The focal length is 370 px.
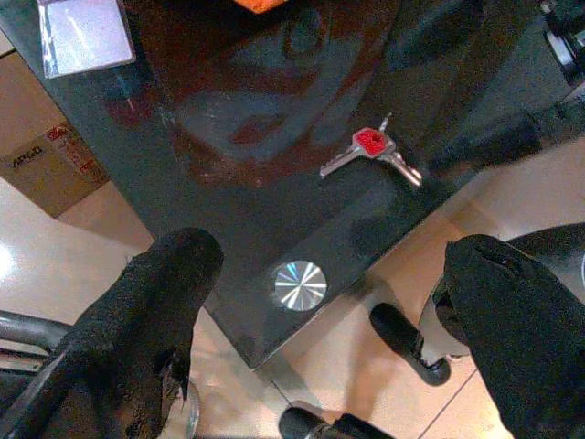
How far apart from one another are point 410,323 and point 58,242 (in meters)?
0.71

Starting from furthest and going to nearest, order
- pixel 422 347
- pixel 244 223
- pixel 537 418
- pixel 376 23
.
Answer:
pixel 422 347 > pixel 376 23 > pixel 244 223 > pixel 537 418

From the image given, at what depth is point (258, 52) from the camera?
27.5 centimetres

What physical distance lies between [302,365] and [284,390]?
0.173 feet

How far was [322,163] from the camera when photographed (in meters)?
0.24

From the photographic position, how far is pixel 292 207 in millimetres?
228

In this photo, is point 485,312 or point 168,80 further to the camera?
point 168,80

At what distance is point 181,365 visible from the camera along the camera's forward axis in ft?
0.25

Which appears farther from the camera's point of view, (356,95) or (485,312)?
(356,95)

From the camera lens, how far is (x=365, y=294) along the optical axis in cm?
74.3

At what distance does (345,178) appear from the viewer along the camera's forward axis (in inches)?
9.30

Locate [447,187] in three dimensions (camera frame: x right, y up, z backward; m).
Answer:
(0.097, 0.021, -0.236)

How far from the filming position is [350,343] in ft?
2.30

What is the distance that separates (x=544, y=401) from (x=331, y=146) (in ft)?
0.65

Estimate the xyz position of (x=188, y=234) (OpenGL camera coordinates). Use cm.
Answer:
(-2.6, -0.3, -9.1)

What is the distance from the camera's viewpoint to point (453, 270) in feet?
0.32

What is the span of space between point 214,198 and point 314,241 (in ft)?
0.22

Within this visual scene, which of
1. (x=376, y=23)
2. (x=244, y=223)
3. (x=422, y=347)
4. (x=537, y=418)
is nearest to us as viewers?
(x=537, y=418)

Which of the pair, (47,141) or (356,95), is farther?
(47,141)

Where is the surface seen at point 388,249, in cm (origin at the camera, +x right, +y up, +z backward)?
(5.5, -1.6, -22.1)

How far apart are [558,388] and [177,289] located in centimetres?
7.1

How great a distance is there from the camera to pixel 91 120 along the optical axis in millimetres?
243
